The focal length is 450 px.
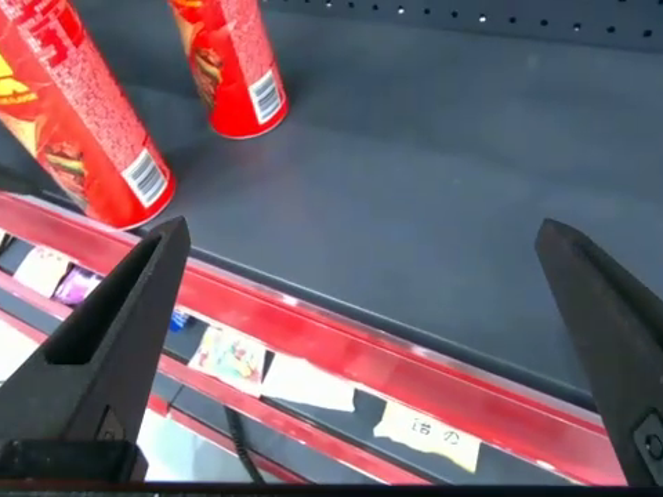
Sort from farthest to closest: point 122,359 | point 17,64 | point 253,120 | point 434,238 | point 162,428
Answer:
point 162,428 > point 253,120 > point 434,238 > point 17,64 > point 122,359

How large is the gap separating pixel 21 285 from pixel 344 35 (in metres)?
0.76

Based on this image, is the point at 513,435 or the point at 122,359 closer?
the point at 122,359

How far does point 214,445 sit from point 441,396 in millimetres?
987

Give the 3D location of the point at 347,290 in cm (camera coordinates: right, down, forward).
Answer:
(0.9, 2.3, 25.2)

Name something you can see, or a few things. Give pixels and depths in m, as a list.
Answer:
- lip [343,325]: 0.242 m

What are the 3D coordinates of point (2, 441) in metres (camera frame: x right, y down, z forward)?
(-0.045, 0.026, 0.062)

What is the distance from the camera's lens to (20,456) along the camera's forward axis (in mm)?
61

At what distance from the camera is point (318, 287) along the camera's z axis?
0.26 m

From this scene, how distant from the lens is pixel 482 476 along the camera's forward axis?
557mm

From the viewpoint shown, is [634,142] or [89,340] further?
[634,142]

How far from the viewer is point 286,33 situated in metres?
0.43

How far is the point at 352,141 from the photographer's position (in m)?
0.33

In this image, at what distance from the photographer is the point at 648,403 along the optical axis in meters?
0.08

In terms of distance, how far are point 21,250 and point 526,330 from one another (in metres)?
0.98

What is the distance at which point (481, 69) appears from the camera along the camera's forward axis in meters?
0.36

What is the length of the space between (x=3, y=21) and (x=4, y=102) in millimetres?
42

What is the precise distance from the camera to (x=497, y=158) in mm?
298
